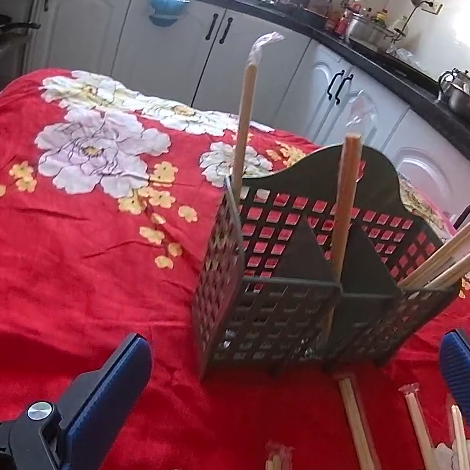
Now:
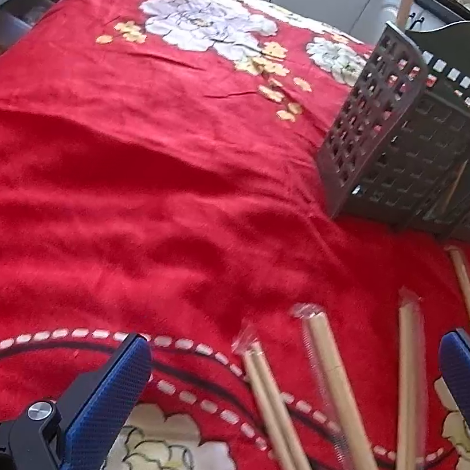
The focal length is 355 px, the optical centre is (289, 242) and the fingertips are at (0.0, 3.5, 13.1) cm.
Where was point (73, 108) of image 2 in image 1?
out of view
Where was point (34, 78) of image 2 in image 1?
out of view
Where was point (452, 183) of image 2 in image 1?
[322, 329]
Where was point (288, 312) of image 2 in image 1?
out of view
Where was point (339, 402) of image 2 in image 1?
out of view
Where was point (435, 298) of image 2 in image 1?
[309, 442]
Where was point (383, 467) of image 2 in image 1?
out of view
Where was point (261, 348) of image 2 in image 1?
out of view
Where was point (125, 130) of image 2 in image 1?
[8, 317]
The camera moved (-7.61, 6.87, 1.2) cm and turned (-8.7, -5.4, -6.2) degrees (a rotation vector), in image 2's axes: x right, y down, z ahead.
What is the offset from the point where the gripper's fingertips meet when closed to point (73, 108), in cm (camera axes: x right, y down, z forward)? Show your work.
Same point in image 1: out of view, so can't triangulate
Depth by eye: about 18.2 cm
Right of the camera: about -13.7 cm
Down from the camera: about -8.5 cm
From the fingertips = (right, down, depth) - fingertips = (-13.7, -8.5, 18.2) - (0.0, 3.5, 13.1) = (-13.7, -12.0, 5.1) cm
Would the fingertips close on that exact spot? no
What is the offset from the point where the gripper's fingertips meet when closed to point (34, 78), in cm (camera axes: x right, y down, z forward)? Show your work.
Same point in image 1: out of view, so can't triangulate
Depth by eye: about 18.8 cm
Right of the camera: about -18.7 cm
Down from the camera: about -12.0 cm
From the fingertips = (right, down, depth) - fingertips = (-18.7, -12.0, 18.8) - (0.0, 3.5, 13.1) = (-18.7, -15.5, 5.7) cm
Would the fingertips close on that exact spot? no
